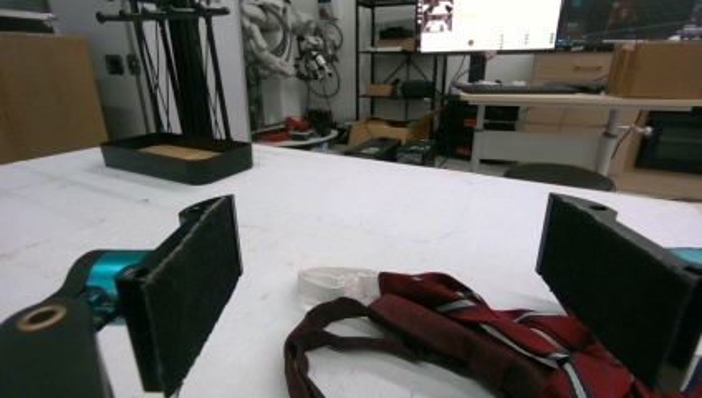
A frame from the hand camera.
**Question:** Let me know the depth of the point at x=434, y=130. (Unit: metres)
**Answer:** 2.892 metres

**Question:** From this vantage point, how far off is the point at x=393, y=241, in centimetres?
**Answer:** 28.2 centimetres

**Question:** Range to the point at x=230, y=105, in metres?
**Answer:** 2.566 metres

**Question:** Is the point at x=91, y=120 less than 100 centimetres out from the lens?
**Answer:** no

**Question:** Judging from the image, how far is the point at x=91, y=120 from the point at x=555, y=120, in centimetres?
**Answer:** 252.2 centimetres

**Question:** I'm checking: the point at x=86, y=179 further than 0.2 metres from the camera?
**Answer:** yes

